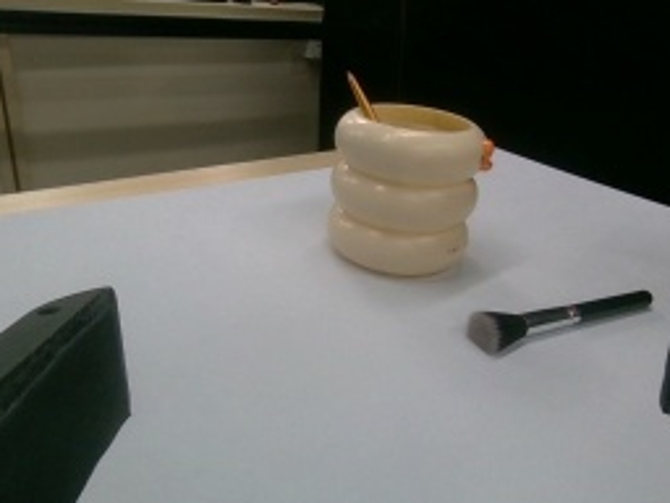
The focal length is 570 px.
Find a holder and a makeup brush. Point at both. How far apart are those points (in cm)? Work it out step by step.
Holder: at (404, 192), depth ≈ 35.9 cm
Makeup brush: at (553, 318), depth ≈ 34.0 cm
Offset across the image ≈ 11.7 cm
Depth offset = 35.9 - 34.0 = 1.9 cm
Straight-line distance = √(offset across the image² + depth offset²) = √(11.7² + 1.9²) = 11.9 cm
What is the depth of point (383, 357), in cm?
30.5
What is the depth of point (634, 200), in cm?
60.2
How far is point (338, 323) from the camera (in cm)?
33.1
